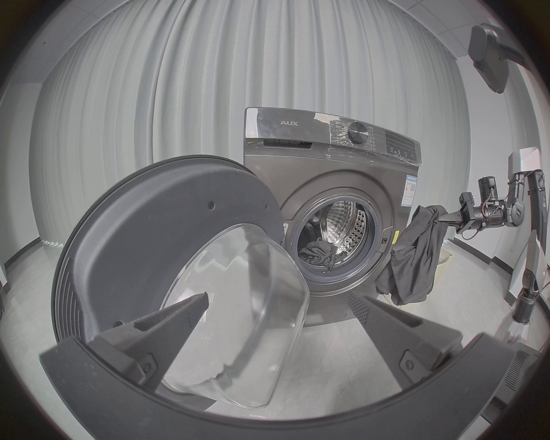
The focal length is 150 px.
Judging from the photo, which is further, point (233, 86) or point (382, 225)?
point (233, 86)

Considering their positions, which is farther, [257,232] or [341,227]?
[341,227]

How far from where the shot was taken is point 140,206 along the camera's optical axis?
0.08 m

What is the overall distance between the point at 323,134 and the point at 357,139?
0.298 feet

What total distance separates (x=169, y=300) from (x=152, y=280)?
0.03 metres

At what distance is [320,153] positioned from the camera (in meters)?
0.35

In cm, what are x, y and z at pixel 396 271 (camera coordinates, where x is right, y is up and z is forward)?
(33.9, -14.6, 32.6)

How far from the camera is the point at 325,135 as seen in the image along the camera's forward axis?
33.5cm

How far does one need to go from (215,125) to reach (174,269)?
0.93m

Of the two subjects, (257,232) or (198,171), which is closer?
(198,171)

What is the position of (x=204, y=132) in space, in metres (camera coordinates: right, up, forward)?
(-0.424, 0.524, 0.766)

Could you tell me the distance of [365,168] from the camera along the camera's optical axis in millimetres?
372

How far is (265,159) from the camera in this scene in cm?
35.5

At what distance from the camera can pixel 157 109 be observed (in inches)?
25.01

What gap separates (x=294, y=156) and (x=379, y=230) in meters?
0.39

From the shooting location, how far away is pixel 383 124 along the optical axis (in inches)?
31.47

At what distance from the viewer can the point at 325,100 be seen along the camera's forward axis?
2.521ft

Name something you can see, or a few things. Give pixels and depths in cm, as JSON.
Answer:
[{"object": "open door", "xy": [171, 217], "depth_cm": 10.3}]
